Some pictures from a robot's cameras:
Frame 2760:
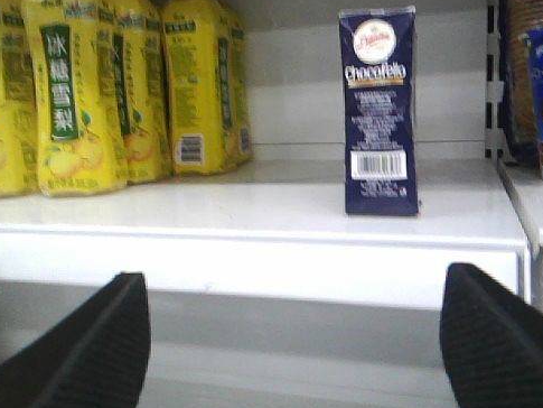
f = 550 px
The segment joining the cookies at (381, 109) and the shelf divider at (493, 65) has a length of 311 mm.
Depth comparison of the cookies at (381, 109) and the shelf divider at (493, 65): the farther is the shelf divider.
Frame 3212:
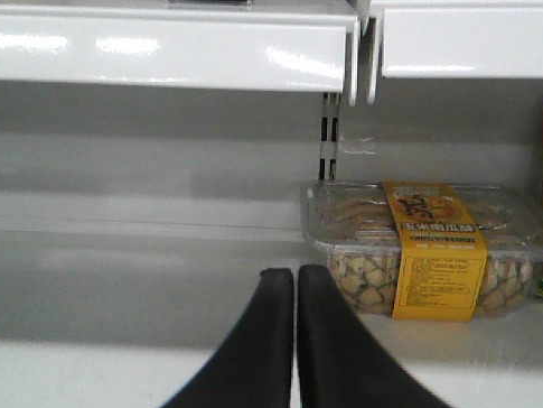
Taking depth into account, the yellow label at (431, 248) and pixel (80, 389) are 314 mm apart.
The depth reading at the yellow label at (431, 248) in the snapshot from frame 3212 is 481 mm.
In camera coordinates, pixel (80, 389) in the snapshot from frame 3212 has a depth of 472 mm.
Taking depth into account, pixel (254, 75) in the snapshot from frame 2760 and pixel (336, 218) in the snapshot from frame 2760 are 345 mm apart.
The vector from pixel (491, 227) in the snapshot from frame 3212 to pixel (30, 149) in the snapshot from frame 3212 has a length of 509 mm.
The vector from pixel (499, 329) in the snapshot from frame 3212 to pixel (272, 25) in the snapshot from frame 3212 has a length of 398 mm.
